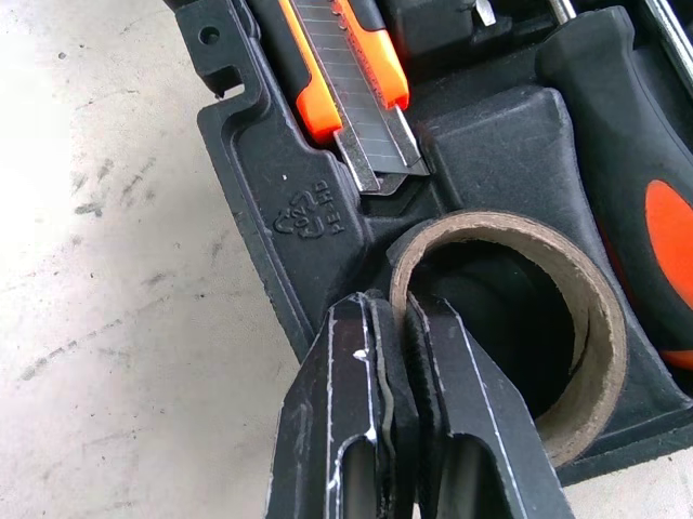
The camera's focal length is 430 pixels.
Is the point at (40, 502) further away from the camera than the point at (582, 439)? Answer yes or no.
Yes
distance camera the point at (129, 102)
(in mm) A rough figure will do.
137
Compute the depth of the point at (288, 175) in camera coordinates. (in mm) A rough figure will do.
103
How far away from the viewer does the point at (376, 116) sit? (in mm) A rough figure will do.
109
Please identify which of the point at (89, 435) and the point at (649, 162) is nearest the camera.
point at (649, 162)
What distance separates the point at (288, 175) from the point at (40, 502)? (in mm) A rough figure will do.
119
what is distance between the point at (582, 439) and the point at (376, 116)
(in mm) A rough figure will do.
86
